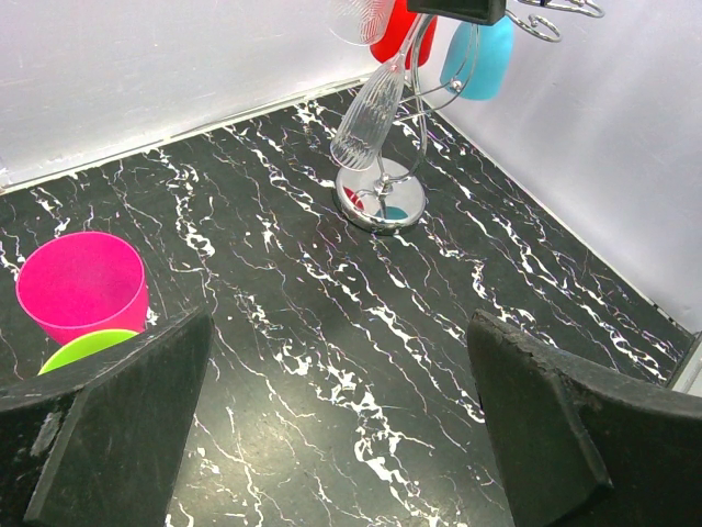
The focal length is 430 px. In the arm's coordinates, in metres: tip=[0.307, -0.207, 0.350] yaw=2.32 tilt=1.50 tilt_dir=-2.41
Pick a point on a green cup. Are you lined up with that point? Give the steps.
Green cup: pixel (79, 346)
Spot straight below the gripper: (252, 482)
Offset right in the image ≈ -0.137 m
Offset up in the image ≈ 0.052 m
Image right, in the arm's axes = (cos(yaw), sin(yaw)) = (cos(2.32), sin(2.32)) = (-0.681, 0.732)
Image up, in the arm's axes = (-sin(yaw), cos(yaw)) = (-0.732, -0.681)
Move = offset right × image right + offset up × image up = -0.137 × (-0.681, 0.732) + 0.052 × (-0.732, -0.681) = (0.055, -0.136) m
Goal = tip + move = (0.307, -0.207) + (0.055, -0.136) = (0.362, -0.343) m
Distance to move = √(0.055² + (-0.136)²) = 0.147 m
Lined up (within 0.02 m)? 0.147 ≥ 0.02, so no
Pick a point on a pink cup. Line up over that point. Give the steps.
Pink cup: pixel (81, 284)
Spot straight below the gripper: (252, 482)
Offset right in the image ≈ -0.171 m
Offset up in the image ≈ 0.126 m
Image right, in the arm's axes = (cos(yaw), sin(yaw)) = (cos(2.32), sin(2.32)) = (-0.681, 0.732)
Image up, in the arm's axes = (-sin(yaw), cos(yaw)) = (-0.732, -0.681)
Move = offset right × image right + offset up × image up = -0.171 × (-0.681, 0.732) + 0.126 × (-0.732, -0.681) = (0.024, -0.211) m
Goal = tip + move = (0.307, -0.207) + (0.024, -0.211) = (0.331, -0.418) m
Distance to move = √(0.024² + (-0.211)²) = 0.212 m
Already lined up (within 0.02 m)? 0.212 ≥ 0.02, so no
